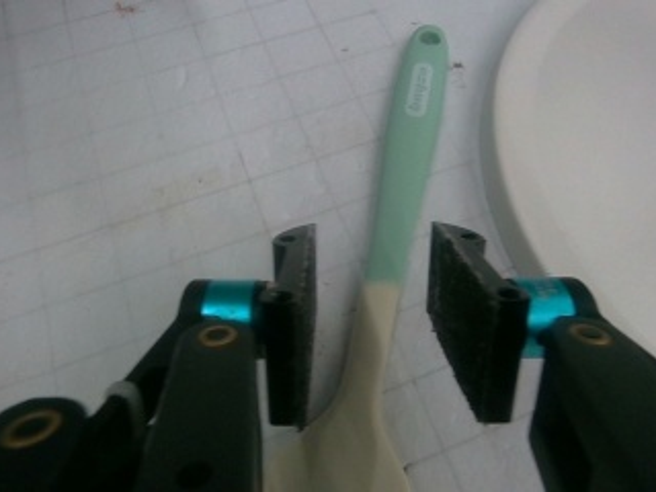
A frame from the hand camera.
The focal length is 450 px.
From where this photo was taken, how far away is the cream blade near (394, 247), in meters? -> about 0.137 m
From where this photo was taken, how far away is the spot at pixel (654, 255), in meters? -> about 0.128 m
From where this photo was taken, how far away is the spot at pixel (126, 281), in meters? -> about 0.137 m
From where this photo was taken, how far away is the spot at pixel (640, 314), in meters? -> about 0.121 m
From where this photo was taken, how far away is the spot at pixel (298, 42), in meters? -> about 0.174 m
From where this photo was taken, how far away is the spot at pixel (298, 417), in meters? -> about 0.080 m
